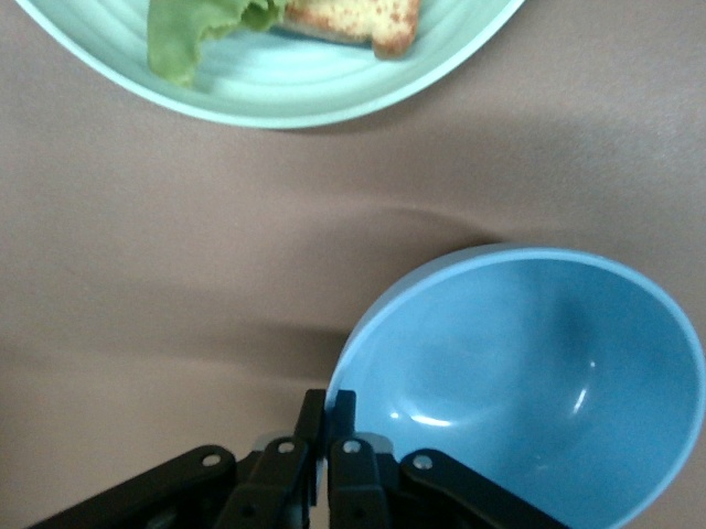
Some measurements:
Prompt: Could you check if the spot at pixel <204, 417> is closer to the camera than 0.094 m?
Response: nope

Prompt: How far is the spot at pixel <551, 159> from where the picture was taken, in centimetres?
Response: 17.1 cm

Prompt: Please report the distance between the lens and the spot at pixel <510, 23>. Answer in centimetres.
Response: 15.5 cm

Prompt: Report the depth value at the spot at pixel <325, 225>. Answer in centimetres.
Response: 18.3 cm

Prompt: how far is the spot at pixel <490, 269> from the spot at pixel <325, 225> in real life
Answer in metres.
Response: 0.071 m

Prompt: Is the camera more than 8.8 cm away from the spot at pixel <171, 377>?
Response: yep

